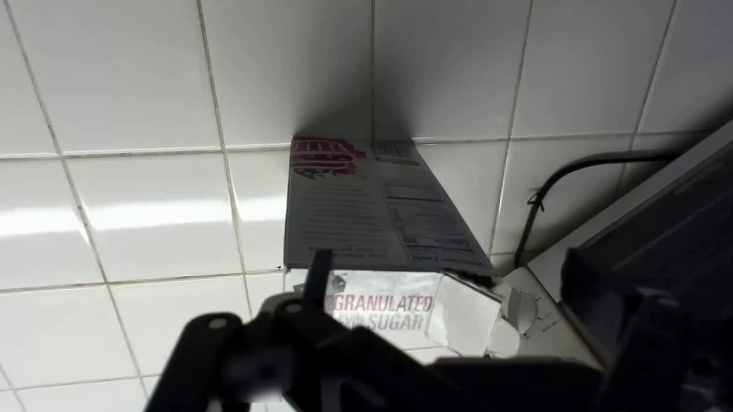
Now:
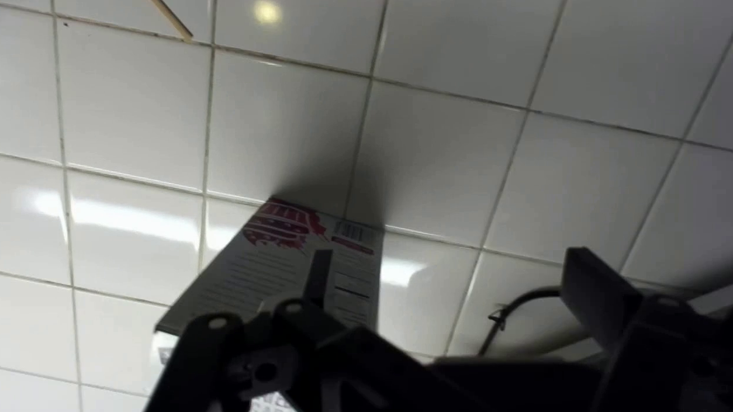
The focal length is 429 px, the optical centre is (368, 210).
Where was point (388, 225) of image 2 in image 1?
[417, 138]
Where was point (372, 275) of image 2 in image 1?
[432, 182]
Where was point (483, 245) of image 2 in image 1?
[510, 135]
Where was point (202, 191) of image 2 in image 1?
[221, 148]
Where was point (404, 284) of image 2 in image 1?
hidden
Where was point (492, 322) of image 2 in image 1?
[530, 207]
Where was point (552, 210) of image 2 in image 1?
[571, 82]
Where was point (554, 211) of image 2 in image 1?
[573, 83]
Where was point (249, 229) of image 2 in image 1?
[298, 167]
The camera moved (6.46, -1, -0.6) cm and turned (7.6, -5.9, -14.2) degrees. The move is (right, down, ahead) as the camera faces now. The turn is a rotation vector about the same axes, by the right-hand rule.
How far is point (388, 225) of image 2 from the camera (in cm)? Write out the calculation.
Same point in image 1: (417, 138)
Lens distortion: small
Corrected for the turn = (417, 138) rotated by (-7.6, 5.9, 14.2) degrees = (471, 214)
Shift in x = 471 - 388 = 83 px
Pixels from centre = 471 - 368 = 103 px
Depth = (focal length * move right - pixels from centre * move ahead) / shift = (429 * 6.46 - 103 * (-0.6)) / 83 = (2771.34 - (-61.8)) / 83 = 2833.14 / 83 = 34.1 cm
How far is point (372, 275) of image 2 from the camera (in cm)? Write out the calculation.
Same point in image 1: (432, 182)
Lens distortion: small
Corrected for the turn = (432, 182) rotated by (-7.6, 5.9, 14.2) degrees = (476, 261)
Shift in x = 476 - 372 = 104 px
Pixels from centre = 476 - 368 = 108 px
Depth = (focal length * move right - pixels from centre * move ahead) / shift = (429 * 6.46 - 108 * (-0.6)) / 104 = (2771.34 - (-64.8)) / 104 = 2836.14 / 104 = 27.3 cm
